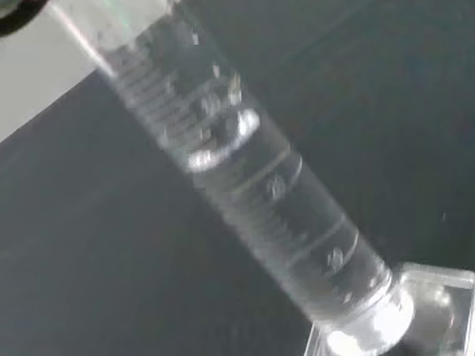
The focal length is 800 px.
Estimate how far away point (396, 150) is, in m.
0.324
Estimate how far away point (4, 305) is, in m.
0.512
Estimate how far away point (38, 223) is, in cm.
58.4
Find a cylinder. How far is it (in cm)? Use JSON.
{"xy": [155, 54], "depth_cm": 18.9}
